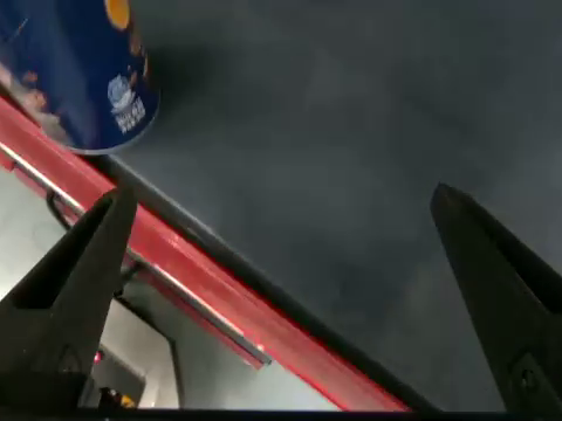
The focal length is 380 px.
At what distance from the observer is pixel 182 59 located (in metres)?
0.21

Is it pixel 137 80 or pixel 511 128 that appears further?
pixel 511 128

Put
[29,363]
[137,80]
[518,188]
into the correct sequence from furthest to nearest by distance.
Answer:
[518,188] > [137,80] > [29,363]

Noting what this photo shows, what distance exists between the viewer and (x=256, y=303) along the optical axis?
0.18 meters

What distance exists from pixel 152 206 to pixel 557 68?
0.25 metres

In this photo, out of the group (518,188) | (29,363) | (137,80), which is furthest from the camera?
(518,188)

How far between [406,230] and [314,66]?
10.6 centimetres

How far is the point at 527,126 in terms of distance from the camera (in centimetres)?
22.6

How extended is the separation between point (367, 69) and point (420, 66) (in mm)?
33

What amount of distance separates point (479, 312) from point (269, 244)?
10.3 centimetres

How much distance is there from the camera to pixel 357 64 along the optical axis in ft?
0.74

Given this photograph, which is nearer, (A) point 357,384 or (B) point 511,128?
(A) point 357,384

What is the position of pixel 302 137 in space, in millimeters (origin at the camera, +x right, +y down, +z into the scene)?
(11, -39, 207)

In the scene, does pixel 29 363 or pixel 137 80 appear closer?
pixel 29 363

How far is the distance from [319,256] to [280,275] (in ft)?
0.07

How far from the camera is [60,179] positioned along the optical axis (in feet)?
0.67

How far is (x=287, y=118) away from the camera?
210mm

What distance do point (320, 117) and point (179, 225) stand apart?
0.314 feet

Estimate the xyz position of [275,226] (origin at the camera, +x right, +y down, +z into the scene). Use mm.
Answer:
(-3, 8, 190)

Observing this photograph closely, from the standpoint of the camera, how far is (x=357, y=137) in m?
0.21

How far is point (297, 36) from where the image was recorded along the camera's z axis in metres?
0.23

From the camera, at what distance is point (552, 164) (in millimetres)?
220

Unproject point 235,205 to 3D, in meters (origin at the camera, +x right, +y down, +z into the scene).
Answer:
(-0.023, -0.002, 0.190)
